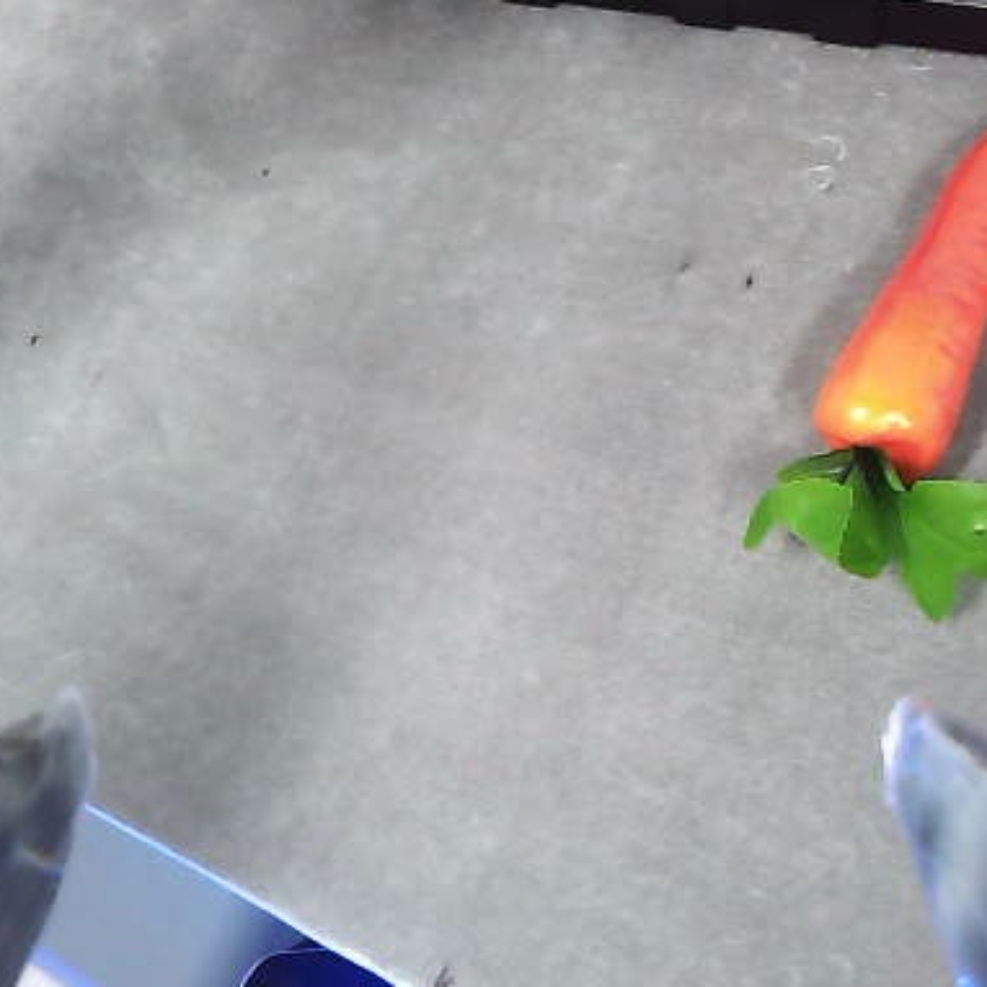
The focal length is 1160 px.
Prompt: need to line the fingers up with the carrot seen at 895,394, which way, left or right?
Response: right

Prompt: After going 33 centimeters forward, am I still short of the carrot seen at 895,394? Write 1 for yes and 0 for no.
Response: 0

